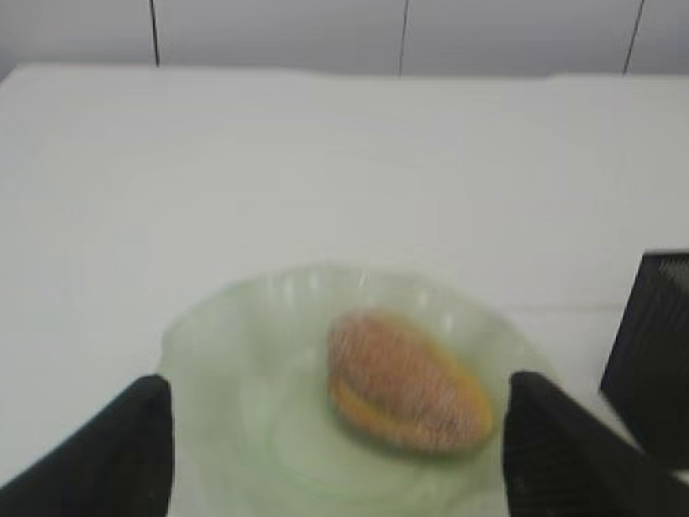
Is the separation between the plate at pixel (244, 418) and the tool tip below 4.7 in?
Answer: no
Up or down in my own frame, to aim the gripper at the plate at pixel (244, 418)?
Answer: down
